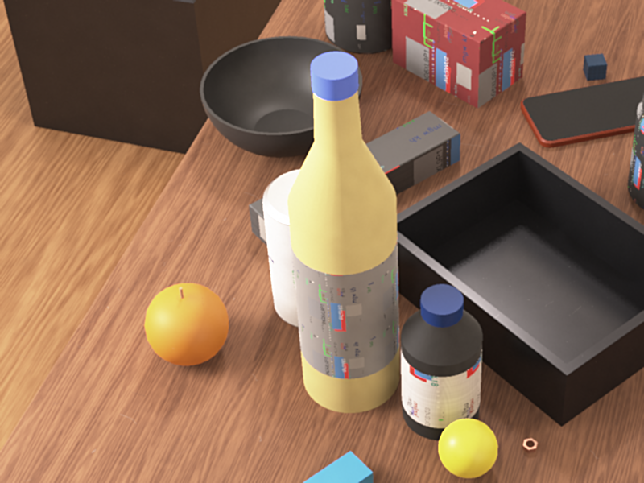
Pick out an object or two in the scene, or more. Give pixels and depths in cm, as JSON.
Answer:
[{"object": "bowl", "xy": [266, 95], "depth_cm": 134.1}, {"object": "bin", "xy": [534, 276], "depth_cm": 115.5}]

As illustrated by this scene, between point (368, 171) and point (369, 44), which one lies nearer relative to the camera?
point (368, 171)

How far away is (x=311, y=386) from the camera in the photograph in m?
1.065

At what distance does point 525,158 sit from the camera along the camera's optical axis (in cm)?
118.7

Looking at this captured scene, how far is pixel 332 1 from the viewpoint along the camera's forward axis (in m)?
1.369

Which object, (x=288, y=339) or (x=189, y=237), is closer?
(x=288, y=339)

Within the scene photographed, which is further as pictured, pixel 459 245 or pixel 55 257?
pixel 55 257

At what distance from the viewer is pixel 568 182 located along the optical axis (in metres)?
1.154

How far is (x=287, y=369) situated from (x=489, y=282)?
0.188m

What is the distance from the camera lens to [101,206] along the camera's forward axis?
8.768 ft

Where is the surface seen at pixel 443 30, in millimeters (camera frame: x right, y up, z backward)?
(115, 199, -1301)

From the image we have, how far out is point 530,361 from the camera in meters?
1.035

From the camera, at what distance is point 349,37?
138.3 centimetres

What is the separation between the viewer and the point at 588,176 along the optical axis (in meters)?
1.247

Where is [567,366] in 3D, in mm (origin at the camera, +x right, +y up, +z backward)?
(179, -91, -1008)

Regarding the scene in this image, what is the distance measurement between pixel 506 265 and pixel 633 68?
31.1cm

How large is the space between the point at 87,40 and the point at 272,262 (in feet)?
5.419

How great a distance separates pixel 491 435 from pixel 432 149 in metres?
0.328
